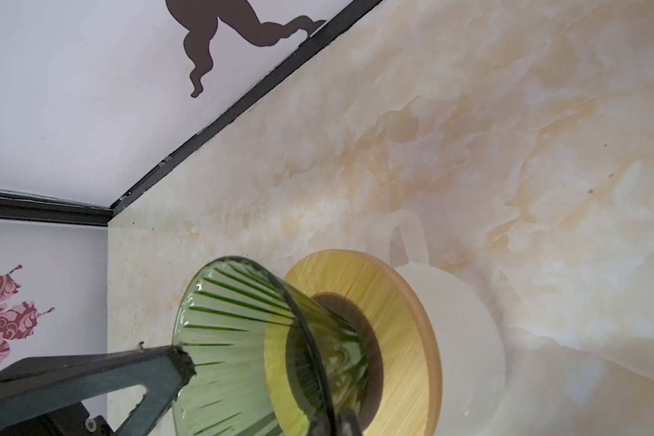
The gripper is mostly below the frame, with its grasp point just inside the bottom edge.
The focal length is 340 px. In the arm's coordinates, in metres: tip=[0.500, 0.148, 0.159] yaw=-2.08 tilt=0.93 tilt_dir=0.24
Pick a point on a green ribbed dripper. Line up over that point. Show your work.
Green ribbed dripper: pixel (251, 401)
Spot straight below the gripper: (416, 391)
Gap right in the picture ≈ -0.072 m
Gap up in the picture ≈ -0.012 m
Picture right, in the arm's axes = (cos(yaw), sin(yaw)) = (cos(-2.08), sin(-2.08)) = (-0.487, -0.873)
Picture up, in the arm's axes = (-sin(yaw), cos(yaw)) = (0.873, -0.487)
Move = gap right * picture right + gap up * picture up = -0.072 * (-0.487, -0.873) + (-0.012) * (0.873, -0.487) = (0.025, 0.069) m
Target = tip + move = (0.500, 0.148) + (0.025, 0.069) = (0.525, 0.217) m
Distance to move = sqrt(0.025^2 + 0.069^2) = 0.073 m
Lined up to begin with (within 0.02 m)? 0.073 >= 0.02, so no
